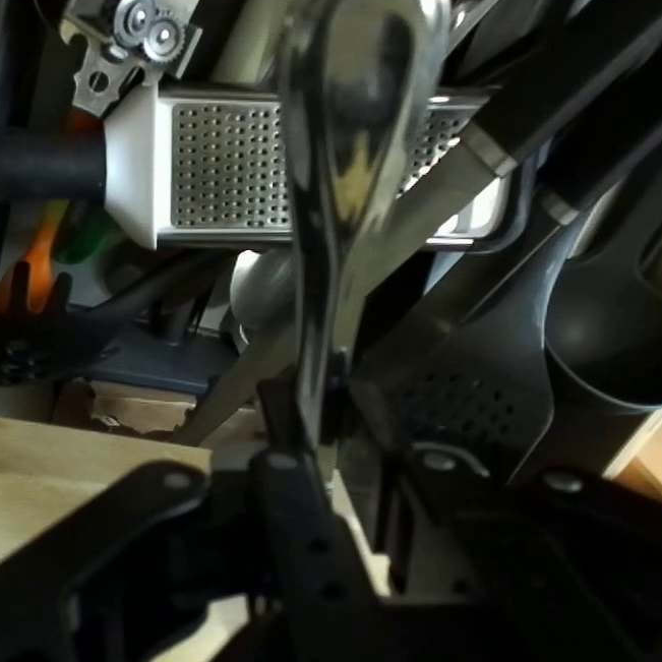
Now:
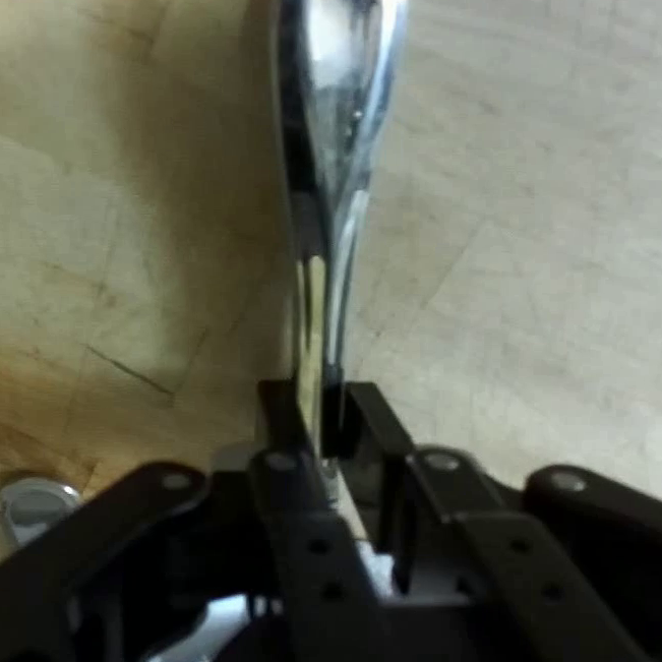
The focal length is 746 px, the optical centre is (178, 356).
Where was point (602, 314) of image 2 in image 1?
hidden
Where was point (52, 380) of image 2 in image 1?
out of view
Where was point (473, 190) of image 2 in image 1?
hidden
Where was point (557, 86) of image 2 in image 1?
hidden
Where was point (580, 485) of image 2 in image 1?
on the gripper
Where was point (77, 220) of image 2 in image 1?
out of view
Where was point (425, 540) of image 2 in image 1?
on the gripper
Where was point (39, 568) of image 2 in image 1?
on the gripper
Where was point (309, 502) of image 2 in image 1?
on the gripper
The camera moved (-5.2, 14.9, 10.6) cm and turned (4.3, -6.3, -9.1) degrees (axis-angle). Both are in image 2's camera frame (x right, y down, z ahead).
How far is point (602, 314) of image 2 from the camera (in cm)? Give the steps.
In image 1: hidden, so can't triangulate
Depth ≈ 16.2 cm
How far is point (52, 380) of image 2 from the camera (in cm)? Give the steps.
In image 1: out of view, so can't triangulate
Depth ≈ 17.7 cm
